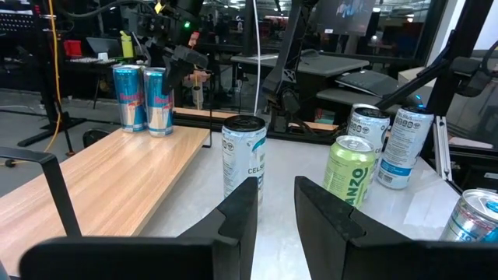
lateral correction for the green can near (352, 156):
right
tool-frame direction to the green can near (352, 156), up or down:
down
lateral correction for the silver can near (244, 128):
left
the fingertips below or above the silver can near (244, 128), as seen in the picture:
below
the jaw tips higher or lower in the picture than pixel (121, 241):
higher
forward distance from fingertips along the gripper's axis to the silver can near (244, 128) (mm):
197
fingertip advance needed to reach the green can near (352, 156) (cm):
22.4
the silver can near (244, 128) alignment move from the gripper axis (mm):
19 left, 33 down
